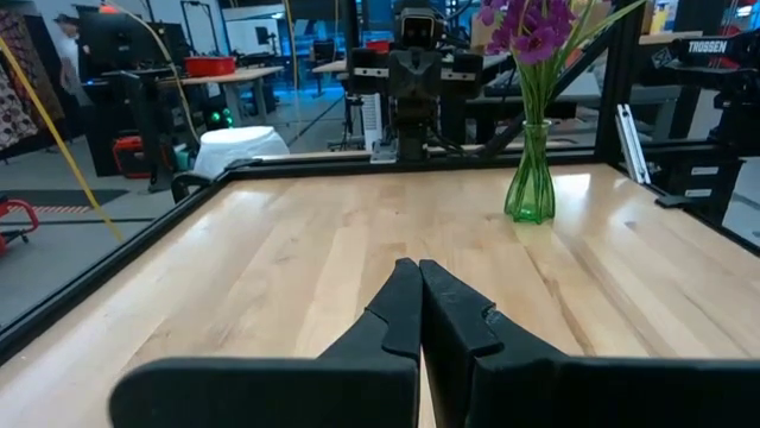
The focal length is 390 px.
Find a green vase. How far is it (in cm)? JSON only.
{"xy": [529, 203], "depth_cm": 51.2}
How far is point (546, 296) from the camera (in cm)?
37.0
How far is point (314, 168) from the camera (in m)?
0.762
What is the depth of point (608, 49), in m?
0.668
